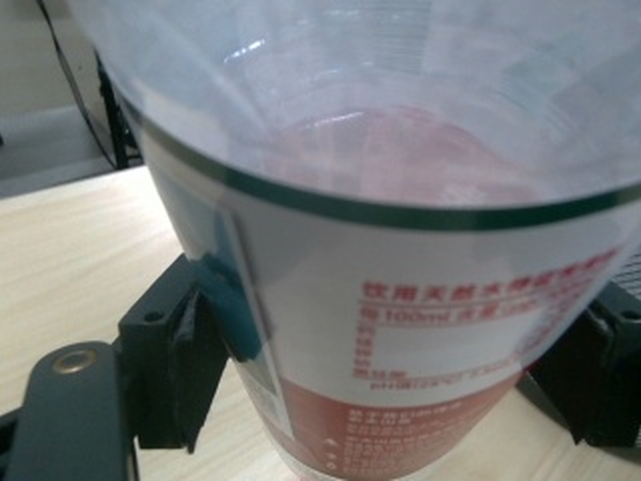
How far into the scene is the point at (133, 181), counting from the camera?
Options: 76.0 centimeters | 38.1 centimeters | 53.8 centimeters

38.1 centimeters

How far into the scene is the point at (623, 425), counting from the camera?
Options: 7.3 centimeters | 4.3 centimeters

7.3 centimeters

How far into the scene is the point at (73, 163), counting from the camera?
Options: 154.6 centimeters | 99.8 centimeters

154.6 centimeters

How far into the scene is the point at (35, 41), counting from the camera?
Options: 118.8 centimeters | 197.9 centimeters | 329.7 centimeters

118.8 centimeters

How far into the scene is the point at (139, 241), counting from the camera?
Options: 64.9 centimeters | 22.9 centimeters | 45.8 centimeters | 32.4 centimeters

32.4 centimeters

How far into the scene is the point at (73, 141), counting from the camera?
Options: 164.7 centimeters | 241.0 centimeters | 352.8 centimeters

164.7 centimeters

